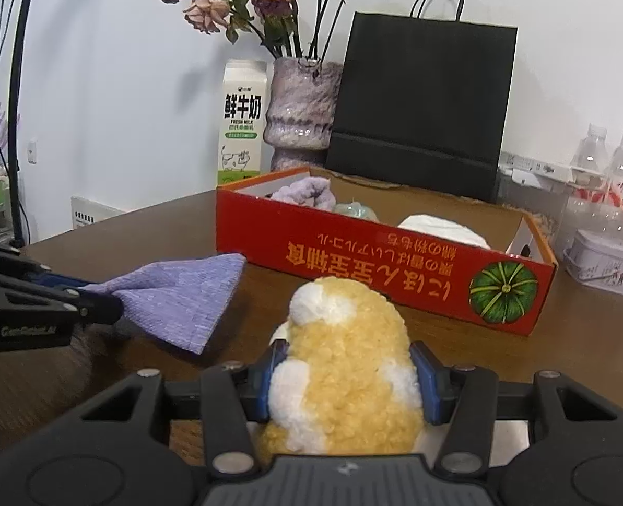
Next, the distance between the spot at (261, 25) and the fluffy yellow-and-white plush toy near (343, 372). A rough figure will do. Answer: 27 inches
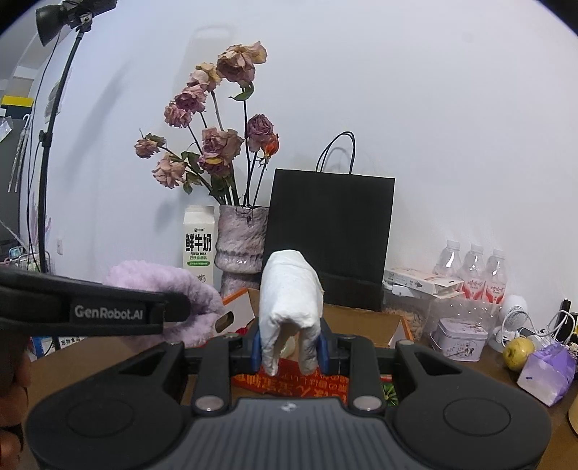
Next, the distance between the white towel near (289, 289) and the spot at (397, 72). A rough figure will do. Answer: 26 inches
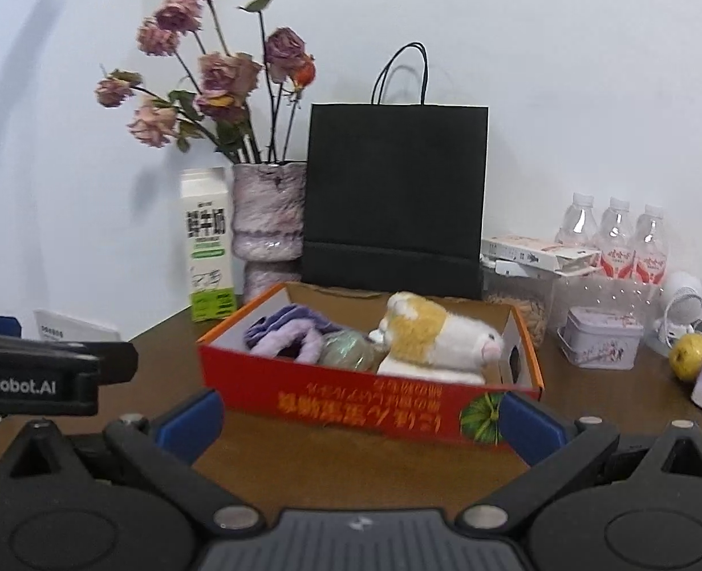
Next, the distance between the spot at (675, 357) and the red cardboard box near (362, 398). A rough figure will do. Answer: 17 inches
